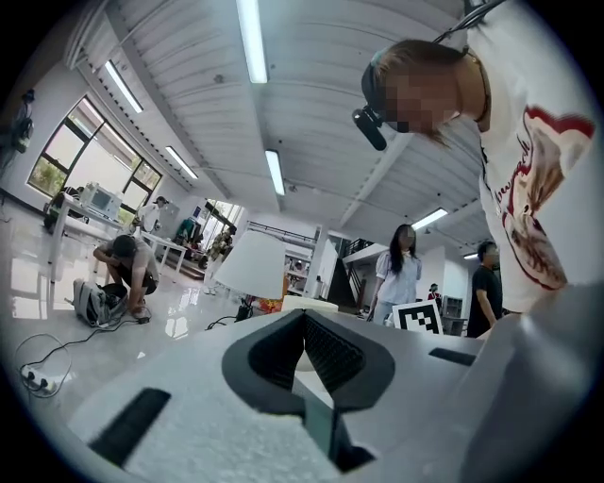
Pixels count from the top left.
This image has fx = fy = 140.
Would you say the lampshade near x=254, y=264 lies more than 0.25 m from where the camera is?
yes
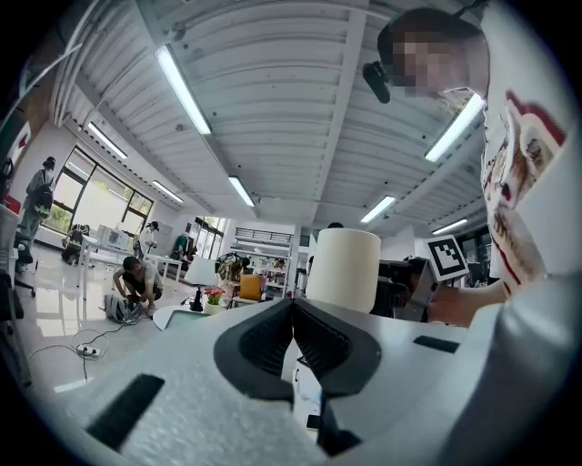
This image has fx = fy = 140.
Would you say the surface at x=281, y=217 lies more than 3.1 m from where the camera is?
yes
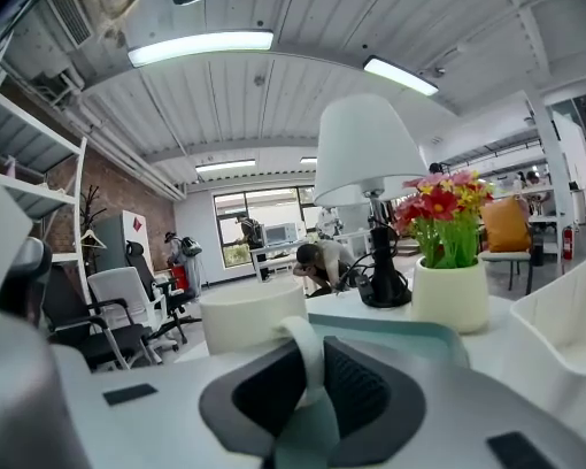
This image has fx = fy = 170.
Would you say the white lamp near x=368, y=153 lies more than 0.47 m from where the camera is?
no
